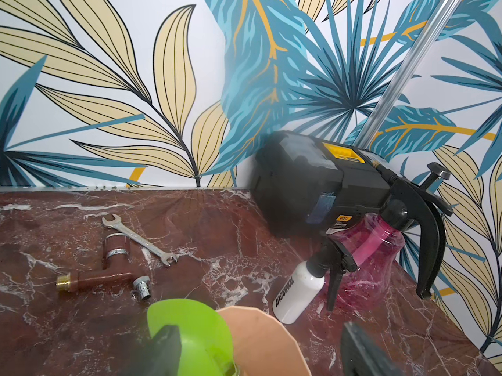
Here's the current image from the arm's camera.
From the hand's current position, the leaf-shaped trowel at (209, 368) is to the left.
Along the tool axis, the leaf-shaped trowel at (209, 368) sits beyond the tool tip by 7.1 cm.
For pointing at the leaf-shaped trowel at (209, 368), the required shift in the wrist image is down.
